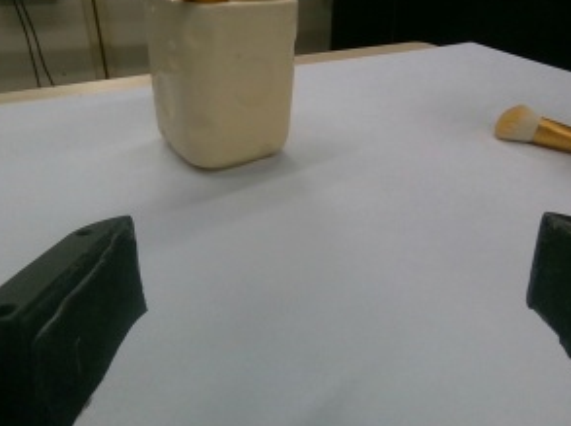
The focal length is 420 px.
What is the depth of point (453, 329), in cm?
19.5
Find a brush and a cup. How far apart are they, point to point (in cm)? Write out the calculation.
Brush: at (523, 127), depth: about 36.3 cm
Cup: at (221, 43), depth: about 24.4 cm
Difference in the image plane: about 24.2 cm
Depth difference = 36.3 - 24.4 = 11.9 cm
Straight-line distance = sqrt(difference in the image plane^2 + depth difference^2) = sqrt(24.2^2 + 11.9^2) = 27.0 cm
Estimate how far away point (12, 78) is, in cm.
125.9
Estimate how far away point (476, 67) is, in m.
0.575
